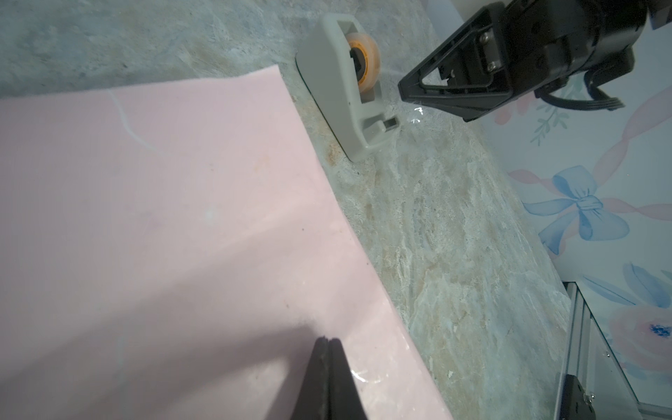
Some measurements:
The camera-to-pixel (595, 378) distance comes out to 42.2cm.
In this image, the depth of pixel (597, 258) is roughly 45.8cm.
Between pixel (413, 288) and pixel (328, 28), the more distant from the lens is pixel (413, 288).
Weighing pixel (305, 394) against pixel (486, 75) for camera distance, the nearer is pixel (305, 394).
